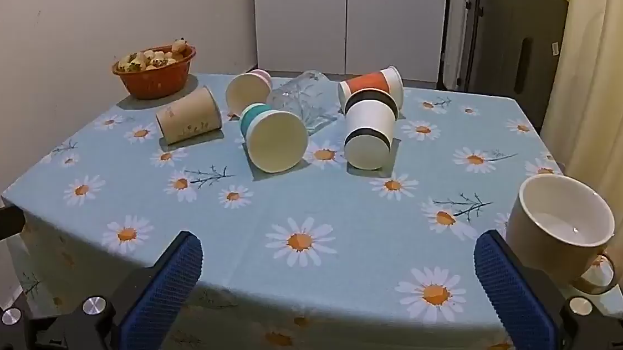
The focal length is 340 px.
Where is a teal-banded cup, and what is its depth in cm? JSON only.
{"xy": [274, 137], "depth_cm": 39.2}
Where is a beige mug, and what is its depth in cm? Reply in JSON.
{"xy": [562, 226], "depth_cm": 28.2}
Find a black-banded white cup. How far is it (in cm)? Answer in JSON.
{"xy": [369, 129], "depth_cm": 39.5}
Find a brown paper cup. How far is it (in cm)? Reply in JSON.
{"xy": [189, 116], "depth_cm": 45.1}
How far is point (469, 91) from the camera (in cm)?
132.1
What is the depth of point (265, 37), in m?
1.81
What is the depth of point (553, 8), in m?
1.00
